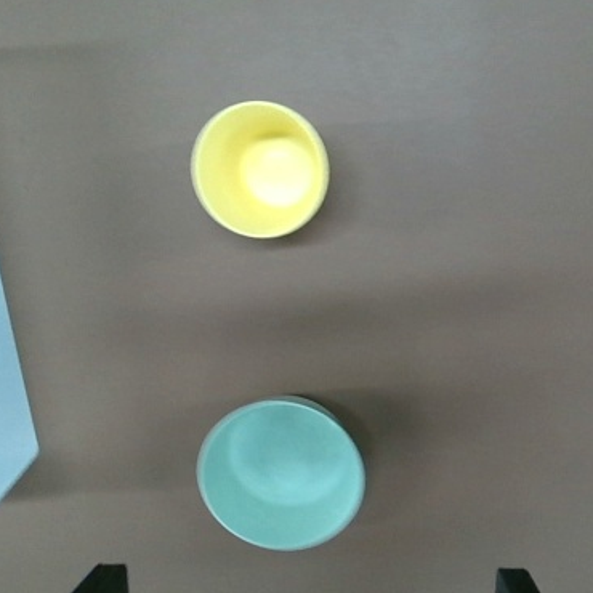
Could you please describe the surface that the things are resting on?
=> They are resting on a plain, smooth, grey-brown surface.
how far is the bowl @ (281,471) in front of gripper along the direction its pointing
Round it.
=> 12 inches
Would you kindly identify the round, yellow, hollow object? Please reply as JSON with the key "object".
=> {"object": "bowl"}
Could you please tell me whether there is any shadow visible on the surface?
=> Yes, there is.
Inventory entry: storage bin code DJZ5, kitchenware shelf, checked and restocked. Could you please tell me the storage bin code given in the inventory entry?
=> DJZ5
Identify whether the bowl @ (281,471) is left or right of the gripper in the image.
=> left
